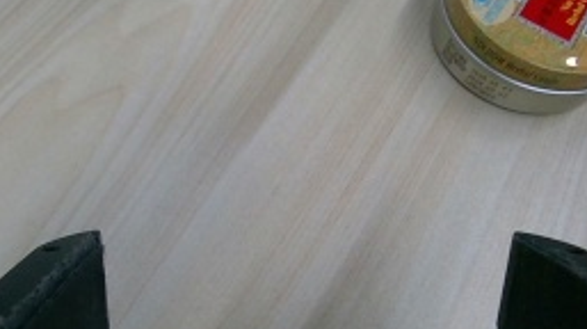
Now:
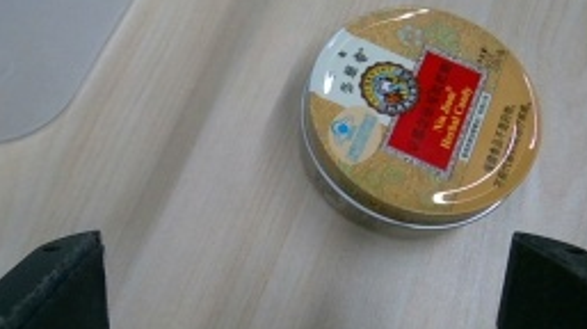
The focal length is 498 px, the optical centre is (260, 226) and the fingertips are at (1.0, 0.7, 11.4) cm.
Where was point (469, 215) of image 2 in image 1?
[586, 83]
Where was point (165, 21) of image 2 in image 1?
out of view
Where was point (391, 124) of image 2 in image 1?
[524, 1]
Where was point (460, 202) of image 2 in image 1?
[580, 65]
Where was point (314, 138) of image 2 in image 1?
[454, 3]
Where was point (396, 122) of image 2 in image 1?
[528, 0]
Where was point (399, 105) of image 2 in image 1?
out of view
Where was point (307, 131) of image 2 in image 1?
[446, 1]
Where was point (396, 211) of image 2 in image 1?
[523, 65]
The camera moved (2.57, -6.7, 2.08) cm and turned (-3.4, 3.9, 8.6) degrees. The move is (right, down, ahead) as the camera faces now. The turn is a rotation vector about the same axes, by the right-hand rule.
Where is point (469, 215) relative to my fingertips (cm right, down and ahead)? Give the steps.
In image 1: (586, 83)
Lens distortion: small
With the camera's turn undone = (586, 83) rotated by (3.4, -3.9, -8.6) degrees = (520, 13)
Disparity in y = 13 - 215 = -202 px
Pixels from centre = 13 - 226 = -213 px
Depth = (focal length · move down - pixels from centre · move ahead) / disparity = (498 · (-6.7) - (-213) · 2.08) / (-202) = (-3336.6 - (-443.04)) / (-202) = -2893.56 / (-202) = 14.3 cm
Right of the camera = (x - centre x) · depth / focal length = (469 - 260) · 14.3 / 498 = 6.0 cm
Down from the camera = (y - centre y) · depth / focal length = (215 - 226) · 14.3 / 498 = -0.3 cm
Offset = (right, down, depth) - fingertips = (6.0, -0.3, 14.3) - (1.0, 0.7, 11.4) = (5.0, -1.0, 2.9) cm
Between the fingers? no
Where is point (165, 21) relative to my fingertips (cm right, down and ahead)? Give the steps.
In image 1: out of view, so can't triangulate
Estimated depth ≈ 17.7 cm
Right of the camera = (x - centre x) · depth / focal length = (165 - 260) · 17.7 / 498 = -3.4 cm
Down from the camera = (y - centre y) · depth / focal length = (21 - 226) · 17.7 / 498 = -7.3 cm
Offset = (right, down, depth) - fingertips = (-3.4, -7.3, 17.7) - (1.0, 0.7, 11.4) = (-4.4, -8.0, 6.3) cm
Between the fingers? no
